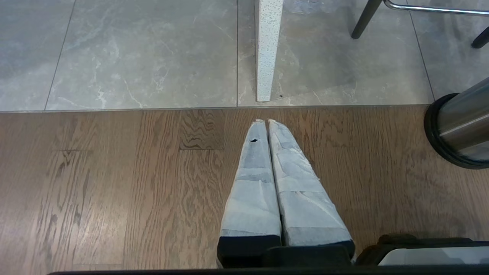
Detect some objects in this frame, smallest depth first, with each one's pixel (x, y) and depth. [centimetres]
white speckled panel: [268, 16]; 45.0 cm
metal trash can: [456, 125]; 62.5 cm

